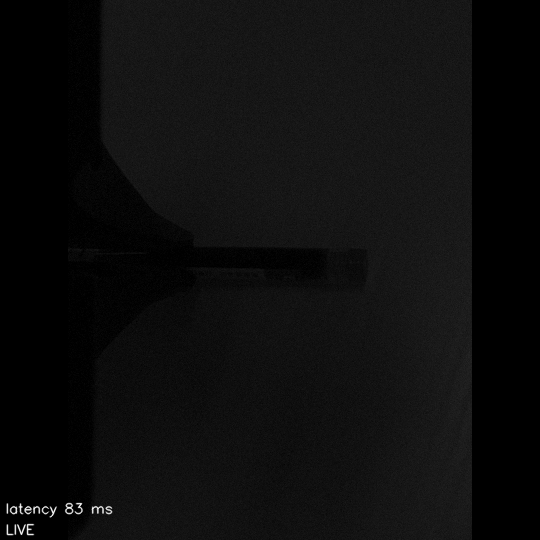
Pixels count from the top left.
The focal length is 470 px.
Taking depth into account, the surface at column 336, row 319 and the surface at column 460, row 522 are 59 mm apart.
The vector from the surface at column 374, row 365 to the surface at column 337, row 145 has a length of 68 mm.
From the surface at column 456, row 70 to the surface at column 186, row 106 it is 89 mm.
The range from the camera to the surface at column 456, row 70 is 142 mm.
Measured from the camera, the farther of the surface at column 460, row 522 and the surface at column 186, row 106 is the surface at column 186, row 106.
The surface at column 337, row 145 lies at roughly 148 mm from the camera.
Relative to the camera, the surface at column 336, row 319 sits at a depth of 135 mm.
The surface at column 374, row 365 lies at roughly 129 mm from the camera.
